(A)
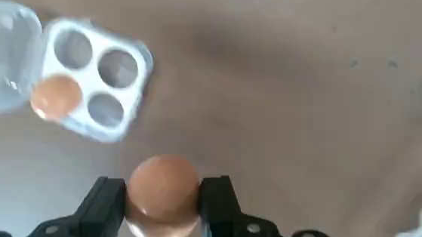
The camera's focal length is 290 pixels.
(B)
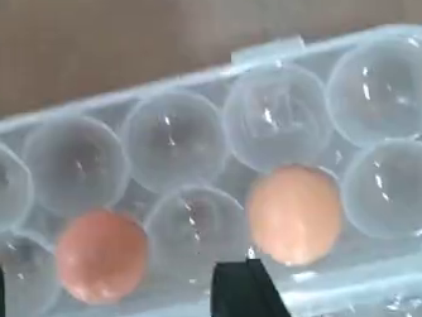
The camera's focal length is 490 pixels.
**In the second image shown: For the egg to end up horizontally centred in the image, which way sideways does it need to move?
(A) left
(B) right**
A

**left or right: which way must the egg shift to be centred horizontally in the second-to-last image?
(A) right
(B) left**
A

